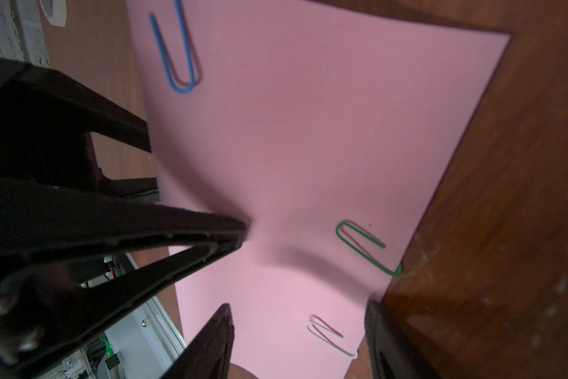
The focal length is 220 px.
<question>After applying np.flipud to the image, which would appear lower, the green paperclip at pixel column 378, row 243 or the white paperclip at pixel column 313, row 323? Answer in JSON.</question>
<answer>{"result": "the green paperclip"}</answer>
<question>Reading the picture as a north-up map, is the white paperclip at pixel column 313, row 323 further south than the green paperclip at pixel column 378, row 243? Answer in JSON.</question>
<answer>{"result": "yes"}</answer>
